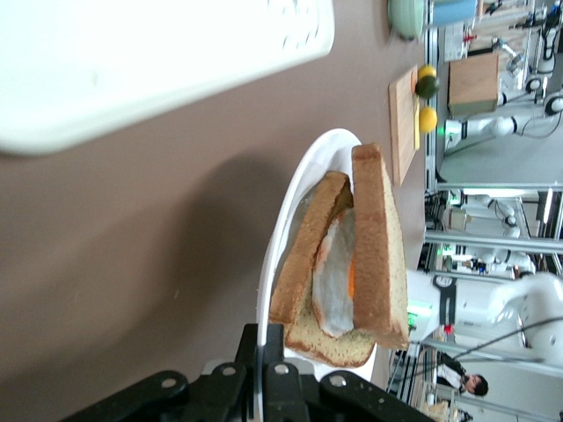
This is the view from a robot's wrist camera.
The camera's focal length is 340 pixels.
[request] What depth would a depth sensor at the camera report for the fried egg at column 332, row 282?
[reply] 19.5 cm
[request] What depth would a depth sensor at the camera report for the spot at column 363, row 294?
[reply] 17.4 cm
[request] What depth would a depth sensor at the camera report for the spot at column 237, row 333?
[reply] 27.3 cm
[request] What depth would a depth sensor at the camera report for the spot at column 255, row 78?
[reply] 28.0 cm
